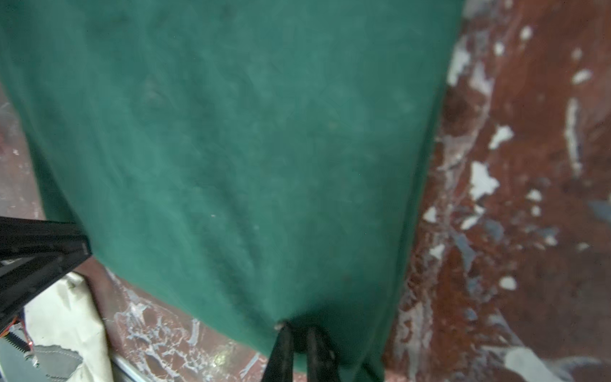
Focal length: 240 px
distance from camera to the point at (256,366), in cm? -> 12.8 cm
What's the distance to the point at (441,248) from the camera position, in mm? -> 77 mm
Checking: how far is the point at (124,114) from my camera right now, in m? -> 0.093 m
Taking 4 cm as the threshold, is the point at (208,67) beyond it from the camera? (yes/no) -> yes
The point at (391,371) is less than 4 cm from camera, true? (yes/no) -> no
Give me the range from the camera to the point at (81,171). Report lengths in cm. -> 12.5 cm
